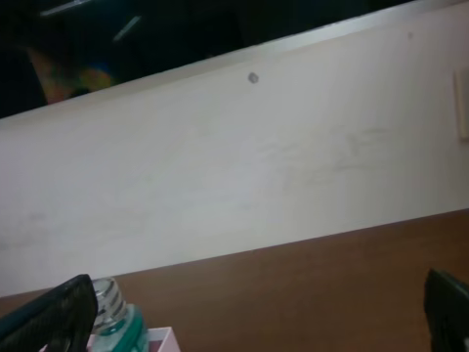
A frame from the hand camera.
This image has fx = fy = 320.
* **lateral correction for the small bottle seen at (119, 330):** Left.
* **the small bottle seen at (119, 330) forward distance from tips along the approach axis:** 118 mm.
* **tool-frame up/down offset to the small bottle seen at (119, 330):** 163 mm down.
